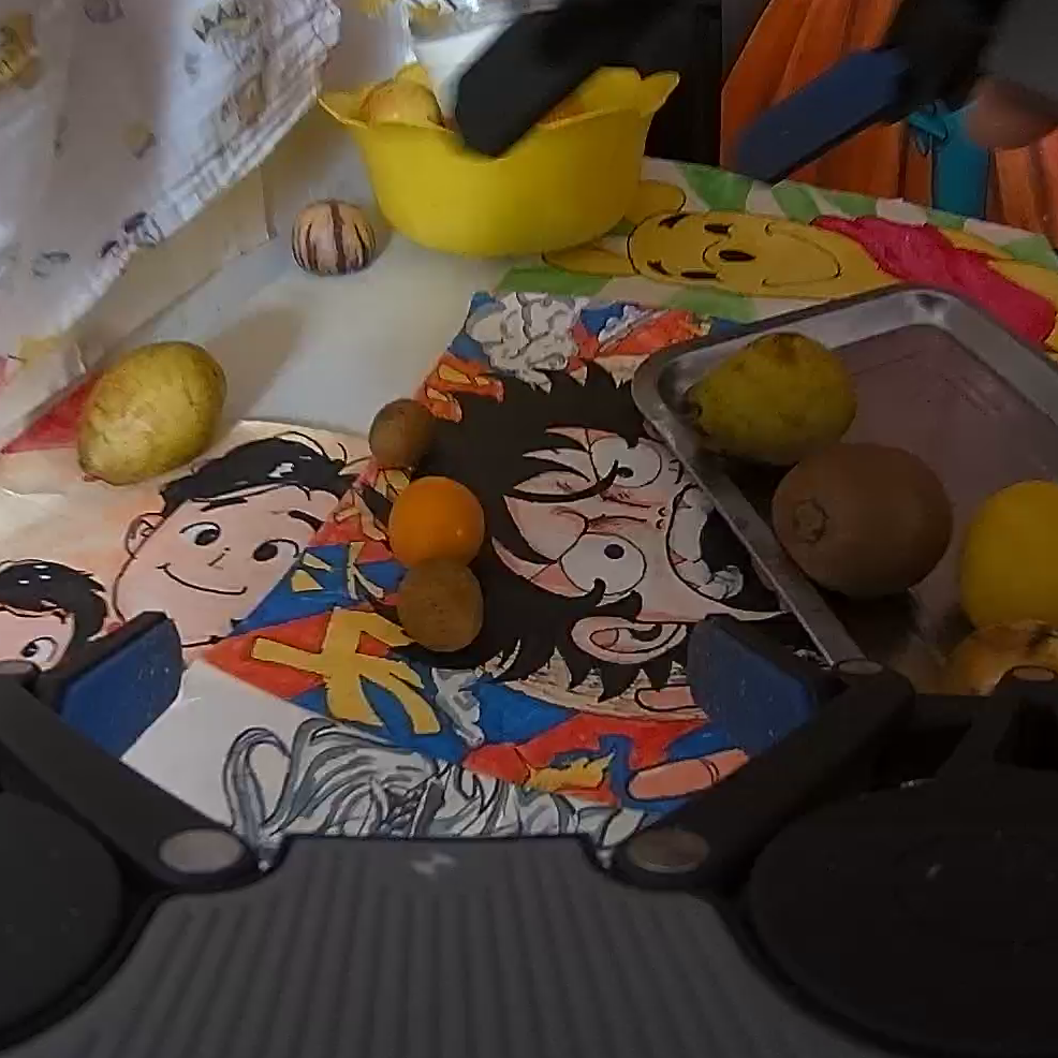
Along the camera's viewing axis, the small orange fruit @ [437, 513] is 10.3 inches out.
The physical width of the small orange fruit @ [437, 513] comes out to 1.2 inches.
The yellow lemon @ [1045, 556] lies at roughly 7.2 inches from the camera.
